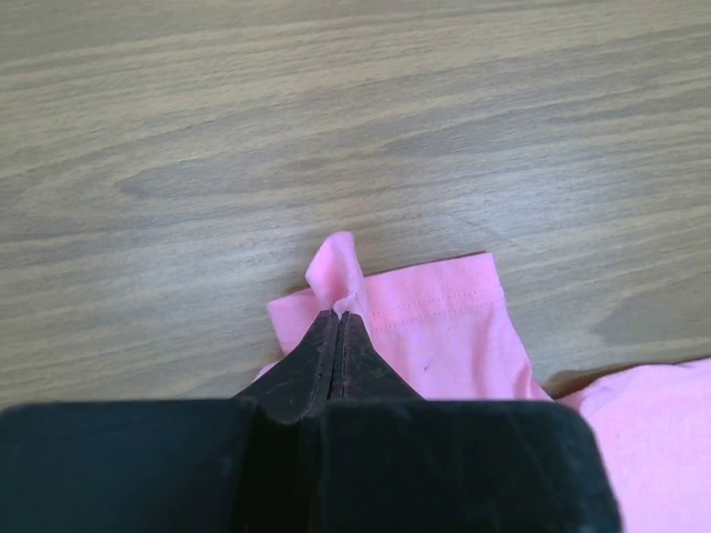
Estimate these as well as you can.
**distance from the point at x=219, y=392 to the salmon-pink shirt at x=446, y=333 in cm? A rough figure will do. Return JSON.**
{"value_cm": 10}

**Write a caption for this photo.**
A black gripper pinches pink fabric lying on a wood-grain surface.

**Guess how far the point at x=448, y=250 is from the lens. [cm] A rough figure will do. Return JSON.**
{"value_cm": 19}

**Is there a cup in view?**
No, there is no cup in view.

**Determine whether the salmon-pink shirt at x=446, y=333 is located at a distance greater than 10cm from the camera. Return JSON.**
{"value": true}

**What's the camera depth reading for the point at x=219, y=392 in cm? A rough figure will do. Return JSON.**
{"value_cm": 19}

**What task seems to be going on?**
A gripper seems to be picking up or adjusting a piece of fabric, perhaps to fold or straighten it.

